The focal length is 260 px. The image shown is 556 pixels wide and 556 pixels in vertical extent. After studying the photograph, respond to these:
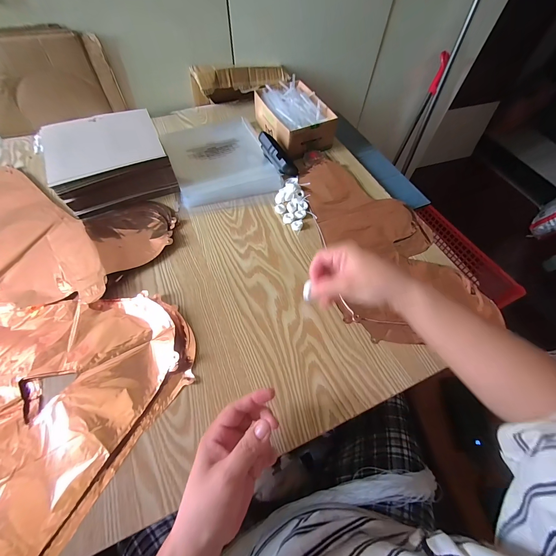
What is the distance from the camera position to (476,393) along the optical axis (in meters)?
0.305

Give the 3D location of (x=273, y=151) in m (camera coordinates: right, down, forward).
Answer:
(-0.009, -0.261, 0.545)

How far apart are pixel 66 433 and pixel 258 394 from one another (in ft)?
0.856

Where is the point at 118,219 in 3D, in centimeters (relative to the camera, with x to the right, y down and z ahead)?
(-30.0, -11.0, 49.6)

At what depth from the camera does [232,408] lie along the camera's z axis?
274 millimetres

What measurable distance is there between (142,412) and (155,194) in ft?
1.304

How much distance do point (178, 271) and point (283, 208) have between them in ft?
0.762

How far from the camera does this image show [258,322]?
402 millimetres

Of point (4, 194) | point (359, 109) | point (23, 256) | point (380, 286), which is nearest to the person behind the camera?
point (380, 286)

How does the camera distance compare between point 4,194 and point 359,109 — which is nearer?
point 4,194

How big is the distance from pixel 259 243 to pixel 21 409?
0.400 m

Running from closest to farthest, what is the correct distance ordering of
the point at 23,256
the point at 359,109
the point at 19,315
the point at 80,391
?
1. the point at 80,391
2. the point at 19,315
3. the point at 23,256
4. the point at 359,109

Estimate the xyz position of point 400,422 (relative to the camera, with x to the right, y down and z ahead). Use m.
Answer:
(0.248, 0.294, 0.534)

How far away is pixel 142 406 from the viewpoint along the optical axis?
0.335 meters

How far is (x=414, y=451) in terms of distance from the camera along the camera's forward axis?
50.1cm

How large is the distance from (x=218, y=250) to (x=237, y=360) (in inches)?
7.90

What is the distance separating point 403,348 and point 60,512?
0.456m

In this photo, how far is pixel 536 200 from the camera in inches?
71.29

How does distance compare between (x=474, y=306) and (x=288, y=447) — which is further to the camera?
(x=474, y=306)

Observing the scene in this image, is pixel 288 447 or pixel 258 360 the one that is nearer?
pixel 288 447

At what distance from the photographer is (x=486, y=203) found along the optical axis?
1.675 metres

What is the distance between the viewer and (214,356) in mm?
374

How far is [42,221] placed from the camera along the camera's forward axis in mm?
485
